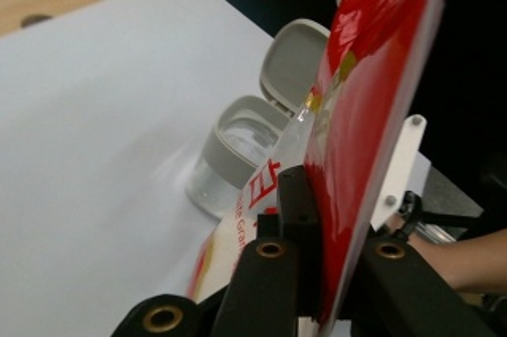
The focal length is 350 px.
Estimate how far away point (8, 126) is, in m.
0.309
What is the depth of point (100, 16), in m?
0.421
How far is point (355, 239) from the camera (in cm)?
7.0
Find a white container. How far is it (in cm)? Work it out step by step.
Position in the image: (251, 123)
Opposite edges: (198, 204), (318, 24)
Apparent size = sqrt((318 - 198)**2 + (204 - 24)**2) = 216 px
Actual size ~ 19.2 cm
Depth = focal length * actual size / apparent size = 350 * 19.2 / 216 = 31.1 cm
